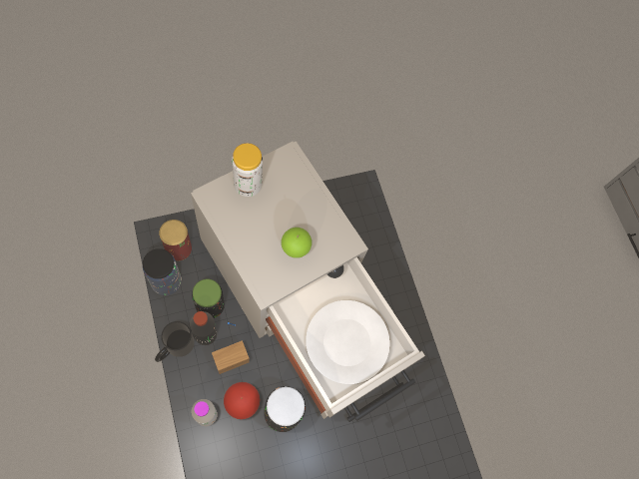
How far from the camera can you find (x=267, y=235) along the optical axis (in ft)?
4.40

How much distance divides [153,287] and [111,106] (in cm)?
145.2

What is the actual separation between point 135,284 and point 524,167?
1.74m

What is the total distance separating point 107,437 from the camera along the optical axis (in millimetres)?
2220

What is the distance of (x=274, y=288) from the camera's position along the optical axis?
129.9 cm

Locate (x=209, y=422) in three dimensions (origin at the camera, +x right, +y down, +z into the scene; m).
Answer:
(-0.246, 0.408, 1.393)

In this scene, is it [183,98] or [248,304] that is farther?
[183,98]

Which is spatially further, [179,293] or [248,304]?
[179,293]

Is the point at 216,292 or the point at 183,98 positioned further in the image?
the point at 183,98

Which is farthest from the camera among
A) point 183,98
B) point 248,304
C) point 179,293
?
point 183,98

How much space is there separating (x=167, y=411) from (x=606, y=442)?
1.66 metres

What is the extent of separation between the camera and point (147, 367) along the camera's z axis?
7.607 ft

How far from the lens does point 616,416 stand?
7.968 ft

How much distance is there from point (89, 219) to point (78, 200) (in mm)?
97

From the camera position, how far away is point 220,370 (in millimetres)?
1457

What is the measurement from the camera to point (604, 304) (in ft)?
8.50

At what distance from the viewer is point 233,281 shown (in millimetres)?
1456

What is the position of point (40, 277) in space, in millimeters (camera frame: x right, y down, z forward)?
(-1070, 147, 2398)

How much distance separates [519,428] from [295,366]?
1.34m

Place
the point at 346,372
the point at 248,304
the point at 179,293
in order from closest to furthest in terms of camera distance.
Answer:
the point at 346,372
the point at 248,304
the point at 179,293

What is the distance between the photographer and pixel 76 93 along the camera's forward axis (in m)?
2.70

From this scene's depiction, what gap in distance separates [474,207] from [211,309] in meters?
1.57

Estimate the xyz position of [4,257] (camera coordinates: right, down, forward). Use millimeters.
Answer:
(-1215, 71, 2411)
